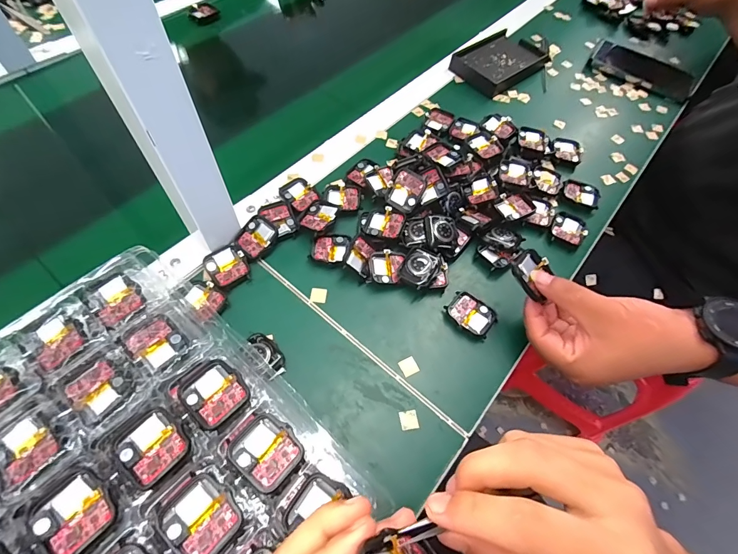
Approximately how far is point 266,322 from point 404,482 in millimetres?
186

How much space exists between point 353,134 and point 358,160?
0.179ft

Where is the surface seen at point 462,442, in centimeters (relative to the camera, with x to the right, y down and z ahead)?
(8.0, 14.1, 32.0)

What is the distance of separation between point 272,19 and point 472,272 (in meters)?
1.040

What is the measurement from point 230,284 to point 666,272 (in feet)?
2.029

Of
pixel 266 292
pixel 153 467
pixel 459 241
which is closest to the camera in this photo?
pixel 153 467

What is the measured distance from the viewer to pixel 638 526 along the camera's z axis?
15.8 cm

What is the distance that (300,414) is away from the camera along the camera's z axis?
278 mm

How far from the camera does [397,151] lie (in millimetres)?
479

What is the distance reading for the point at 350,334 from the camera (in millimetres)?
362

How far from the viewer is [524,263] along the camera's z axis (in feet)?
1.104

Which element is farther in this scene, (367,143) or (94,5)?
(367,143)

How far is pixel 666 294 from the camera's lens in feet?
1.854

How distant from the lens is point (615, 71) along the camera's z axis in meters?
0.603

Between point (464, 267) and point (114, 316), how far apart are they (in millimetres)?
330

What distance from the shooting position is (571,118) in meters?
0.556

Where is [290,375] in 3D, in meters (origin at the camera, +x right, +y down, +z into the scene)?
(-0.071, 0.089, 0.337)

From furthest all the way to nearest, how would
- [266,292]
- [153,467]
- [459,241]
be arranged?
[459,241]
[266,292]
[153,467]

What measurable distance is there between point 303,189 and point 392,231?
122 mm

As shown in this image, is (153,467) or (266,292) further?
(266,292)

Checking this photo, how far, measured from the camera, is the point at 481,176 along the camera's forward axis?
45.0cm

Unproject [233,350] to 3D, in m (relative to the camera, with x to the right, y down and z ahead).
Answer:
(-0.104, 0.056, 0.286)

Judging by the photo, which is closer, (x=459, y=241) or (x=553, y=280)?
(x=553, y=280)
